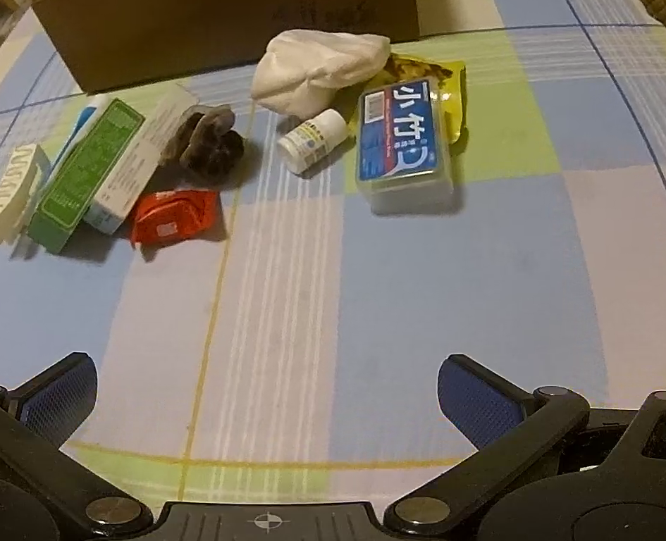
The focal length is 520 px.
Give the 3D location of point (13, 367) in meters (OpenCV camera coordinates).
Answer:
(-0.219, 0.072, 0.314)

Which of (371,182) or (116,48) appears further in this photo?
(116,48)

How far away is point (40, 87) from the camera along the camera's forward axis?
0.514 metres

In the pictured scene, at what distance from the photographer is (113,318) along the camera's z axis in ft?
1.063

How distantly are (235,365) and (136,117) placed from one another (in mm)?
212

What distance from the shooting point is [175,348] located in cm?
30.6

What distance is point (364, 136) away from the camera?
32.9 centimetres

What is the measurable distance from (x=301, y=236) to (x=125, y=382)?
145mm

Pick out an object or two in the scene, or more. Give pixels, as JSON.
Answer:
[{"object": "clear blue-labelled case", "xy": [402, 142]}]

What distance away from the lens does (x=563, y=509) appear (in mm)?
58

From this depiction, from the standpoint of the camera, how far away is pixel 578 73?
1.231 feet

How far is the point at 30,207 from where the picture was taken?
0.368 m

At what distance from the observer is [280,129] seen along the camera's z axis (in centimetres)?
39.6

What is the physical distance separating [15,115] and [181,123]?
29.5 centimetres

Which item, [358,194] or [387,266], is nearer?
[387,266]

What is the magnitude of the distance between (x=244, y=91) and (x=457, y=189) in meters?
0.212

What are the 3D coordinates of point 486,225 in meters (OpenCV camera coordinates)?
(0.096, -0.026, 0.317)

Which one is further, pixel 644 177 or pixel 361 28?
pixel 361 28
